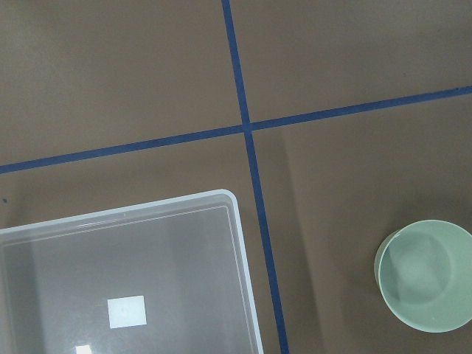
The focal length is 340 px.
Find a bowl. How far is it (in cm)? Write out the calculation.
Location: (427, 274)
Opposite edges: (422, 220), (422, 331)
Size in pixels = 331 - 220 = 111 px
Physical size ≈ 12.2 cm
Depth = focal length · physical size / size in pixels = 340 · 12.2 / 111 = 37.4 cm
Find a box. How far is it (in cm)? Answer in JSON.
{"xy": [126, 280], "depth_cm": 41.7}
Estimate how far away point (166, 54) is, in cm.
43.5
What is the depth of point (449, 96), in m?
0.420
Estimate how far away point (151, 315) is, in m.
0.413
